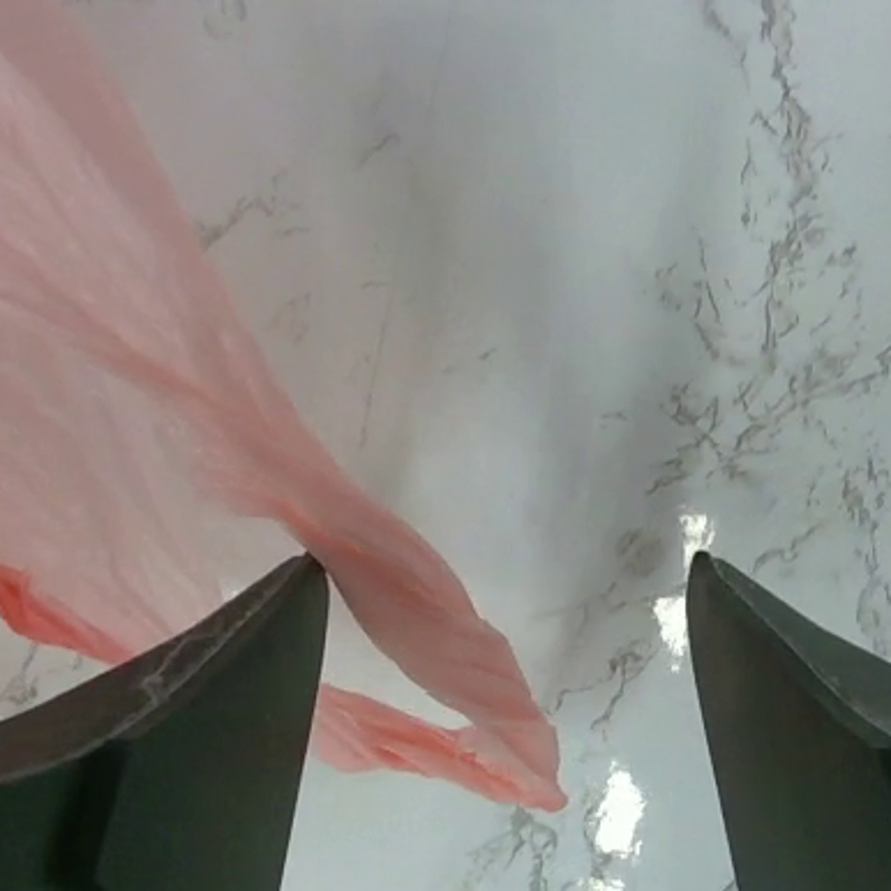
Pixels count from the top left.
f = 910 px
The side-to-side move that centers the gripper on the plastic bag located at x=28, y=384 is 12.8 cm left.
